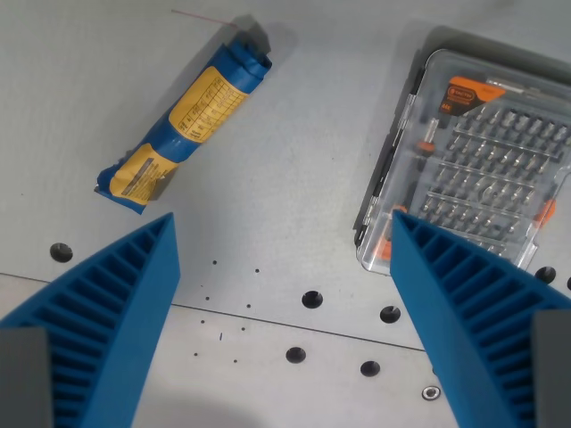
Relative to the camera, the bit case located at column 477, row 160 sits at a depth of sixteen inches.
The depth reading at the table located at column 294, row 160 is sixteen inches.
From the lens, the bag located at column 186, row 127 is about fourteen inches away.
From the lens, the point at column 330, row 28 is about fifteen inches away.
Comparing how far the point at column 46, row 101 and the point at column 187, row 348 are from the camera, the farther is the point at column 187, row 348.
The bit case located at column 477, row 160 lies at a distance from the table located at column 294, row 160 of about five inches.
